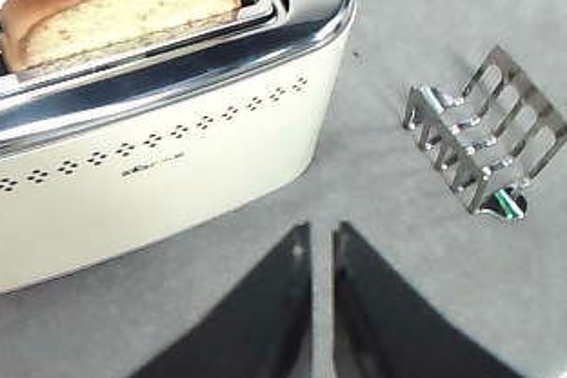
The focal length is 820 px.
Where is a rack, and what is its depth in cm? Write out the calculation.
Pixel: (486, 126)
Opposite edges: (437, 169), (541, 90)
Size in pixels = sqrt((541 - 437)^2 + (169 - 90)^2) = 131 px
Physical size: about 8.9 cm
Distance from the camera = focal length * physical size / size in pixels = 820 * 8.9 / 131 = 55.7 cm
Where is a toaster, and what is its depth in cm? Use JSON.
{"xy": [93, 164], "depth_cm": 38.1}
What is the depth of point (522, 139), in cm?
58.6
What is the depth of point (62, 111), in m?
0.349
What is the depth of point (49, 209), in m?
0.399
